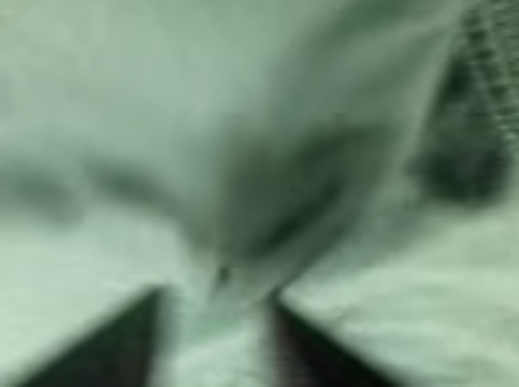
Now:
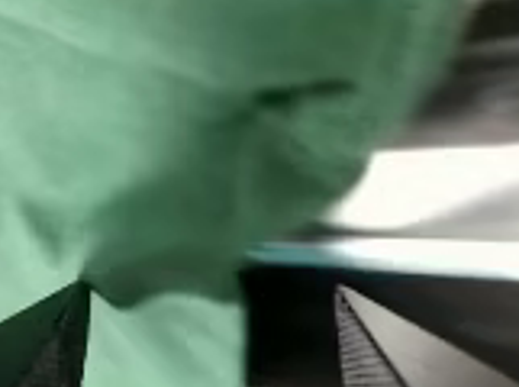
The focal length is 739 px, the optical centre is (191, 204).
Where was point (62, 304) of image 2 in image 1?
on the gripper
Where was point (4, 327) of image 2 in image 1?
on the gripper
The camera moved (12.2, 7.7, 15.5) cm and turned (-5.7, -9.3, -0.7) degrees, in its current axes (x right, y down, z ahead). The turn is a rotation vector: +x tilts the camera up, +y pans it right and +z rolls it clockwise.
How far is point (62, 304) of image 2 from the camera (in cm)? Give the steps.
In image 1: it moves with the camera, so can't triangulate
Depth by eye ≈ 14.9 cm
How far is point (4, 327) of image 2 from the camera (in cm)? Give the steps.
In image 1: it moves with the camera, so can't triangulate
Depth by eye ≈ 13.6 cm
